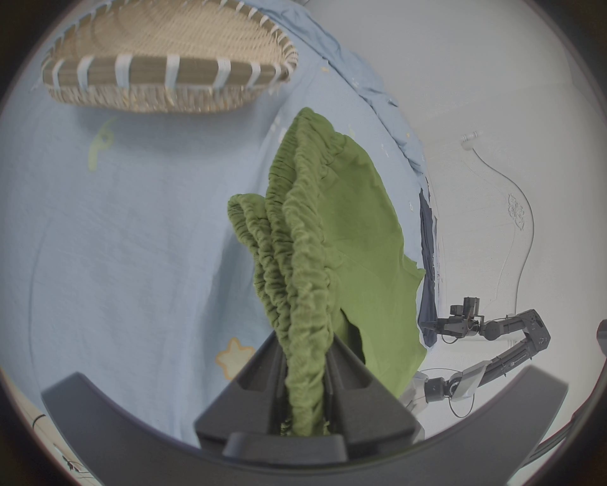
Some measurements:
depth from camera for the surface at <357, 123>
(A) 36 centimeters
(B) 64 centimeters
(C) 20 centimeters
(A)
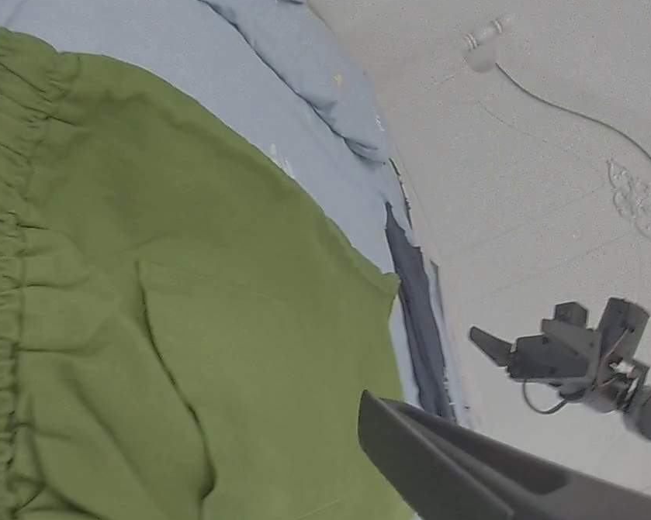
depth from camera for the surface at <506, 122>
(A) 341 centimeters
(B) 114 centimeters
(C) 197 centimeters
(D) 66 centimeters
(B)
